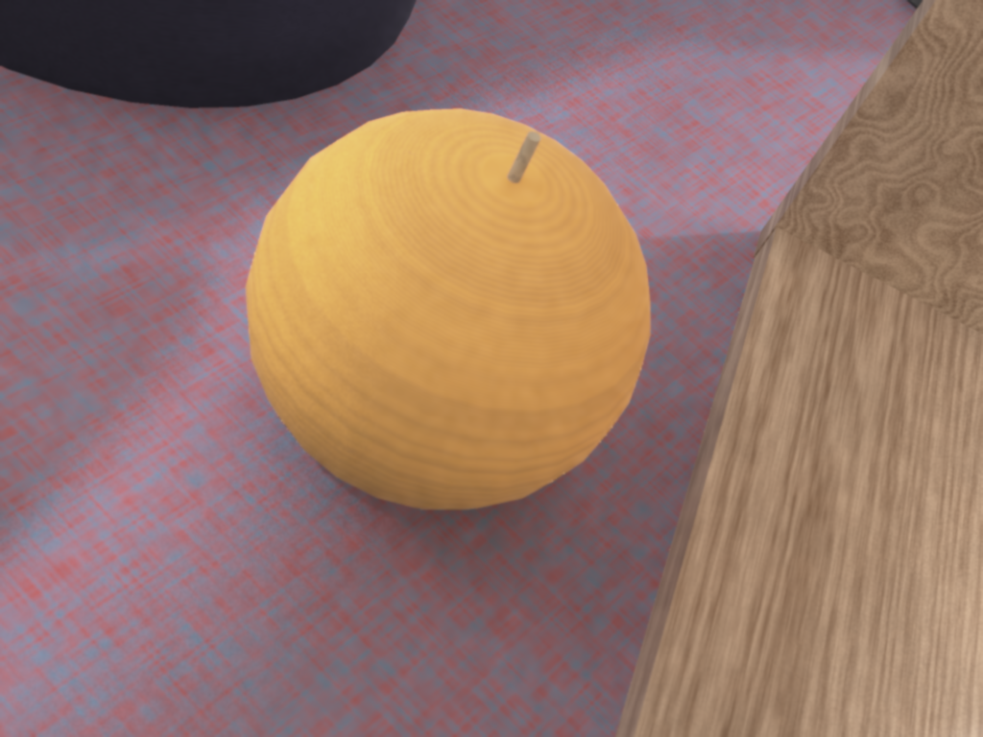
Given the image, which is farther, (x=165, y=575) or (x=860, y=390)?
(x=860, y=390)

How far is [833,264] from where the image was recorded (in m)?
0.359

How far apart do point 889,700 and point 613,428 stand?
8.4cm

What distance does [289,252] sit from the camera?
0.782ft

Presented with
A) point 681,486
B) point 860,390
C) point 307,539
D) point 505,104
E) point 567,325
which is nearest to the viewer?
point 567,325

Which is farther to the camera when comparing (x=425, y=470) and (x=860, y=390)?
(x=860, y=390)

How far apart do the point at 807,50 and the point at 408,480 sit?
271mm

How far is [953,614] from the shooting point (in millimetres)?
294

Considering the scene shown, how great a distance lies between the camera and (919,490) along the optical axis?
0.315 metres

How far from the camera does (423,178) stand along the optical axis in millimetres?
234

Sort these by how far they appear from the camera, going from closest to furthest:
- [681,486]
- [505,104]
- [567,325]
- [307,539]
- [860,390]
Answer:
[567,325]
[307,539]
[681,486]
[860,390]
[505,104]

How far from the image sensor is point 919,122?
1.076 ft

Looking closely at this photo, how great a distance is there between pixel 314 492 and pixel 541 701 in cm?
6.1

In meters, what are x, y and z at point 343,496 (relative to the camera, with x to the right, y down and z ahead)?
(-0.030, 0.026, 0.274)

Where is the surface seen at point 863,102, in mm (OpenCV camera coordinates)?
(91, -65, 329)

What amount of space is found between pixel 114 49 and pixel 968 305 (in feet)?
0.743

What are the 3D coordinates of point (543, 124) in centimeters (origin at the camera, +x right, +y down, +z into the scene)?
(1.5, -6.8, 37.5)

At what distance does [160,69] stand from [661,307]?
0.136 metres

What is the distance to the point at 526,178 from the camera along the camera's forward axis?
24.0 cm

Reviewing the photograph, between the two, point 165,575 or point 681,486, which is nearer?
point 165,575

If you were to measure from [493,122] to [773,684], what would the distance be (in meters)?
0.123

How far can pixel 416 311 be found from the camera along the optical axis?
0.226m

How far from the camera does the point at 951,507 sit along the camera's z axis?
1.036ft
